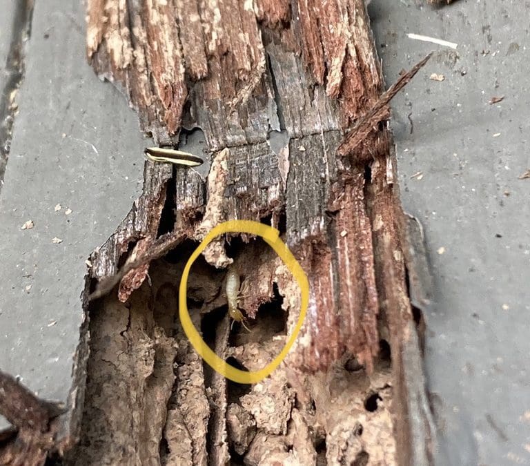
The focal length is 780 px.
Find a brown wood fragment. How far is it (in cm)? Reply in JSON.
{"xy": [377, 111], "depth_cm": 6.6}
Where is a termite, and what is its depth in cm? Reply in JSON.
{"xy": [234, 295], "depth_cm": 6.9}
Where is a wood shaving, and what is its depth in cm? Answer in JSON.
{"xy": [433, 40], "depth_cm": 7.3}
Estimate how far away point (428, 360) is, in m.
0.059
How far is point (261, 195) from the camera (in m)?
0.068
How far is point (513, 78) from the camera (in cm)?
6.8
